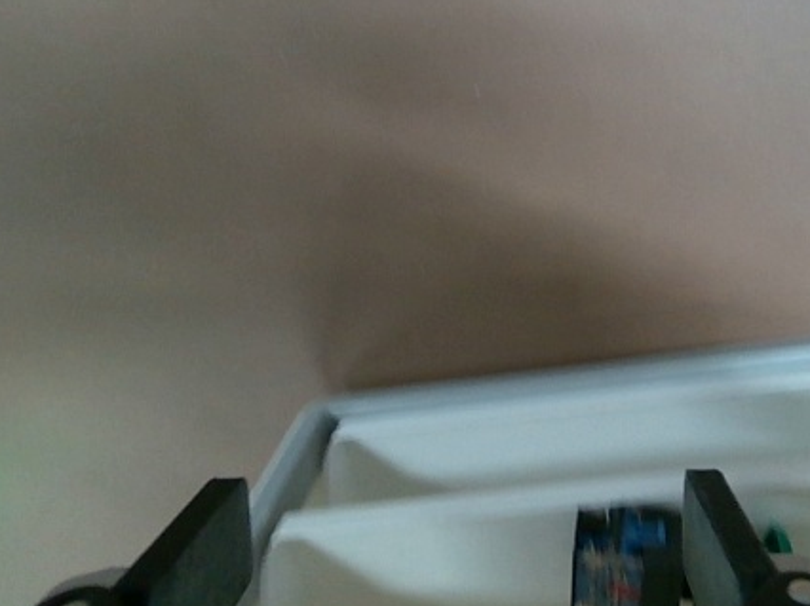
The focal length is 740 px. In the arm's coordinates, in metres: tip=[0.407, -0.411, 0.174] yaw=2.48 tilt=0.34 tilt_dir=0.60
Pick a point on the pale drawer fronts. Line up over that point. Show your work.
Pale drawer fronts: pixel (474, 557)
Spot straight below the gripper: (534, 192)
Offset right in the picture: about -0.017 m
Offset up in the picture: about -0.112 m
Picture right, in the arm's axes = (cos(yaw), sin(yaw)) = (cos(2.48), sin(2.48)) = (-0.789, 0.614)
Picture up, in the arm's axes = (-sin(yaw), cos(yaw)) = (-0.614, -0.789)
Move = offset right * picture right + offset up * picture up = -0.017 * (-0.789, 0.614) + (-0.112) * (-0.614, -0.789) = (0.082, 0.078) m
New position = tip + move = (0.407, -0.411) + (0.082, 0.078) = (0.489, -0.333) m
Length of the move = sqrt(0.082^2 + 0.078^2) = 0.113 m
Lined up already (within 0.02 m)? 0.113 >= 0.02, so no
